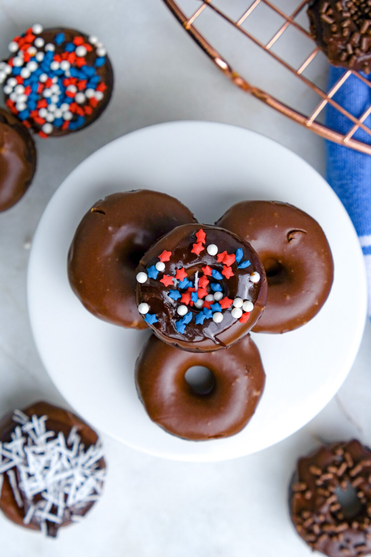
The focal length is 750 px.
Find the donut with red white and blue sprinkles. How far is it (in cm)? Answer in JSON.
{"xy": [200, 287], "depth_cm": 32.9}
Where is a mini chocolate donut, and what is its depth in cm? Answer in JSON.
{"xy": [119, 250], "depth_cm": 35.3}
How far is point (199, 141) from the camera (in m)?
0.390
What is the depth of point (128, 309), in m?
0.352
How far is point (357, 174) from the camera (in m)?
0.436
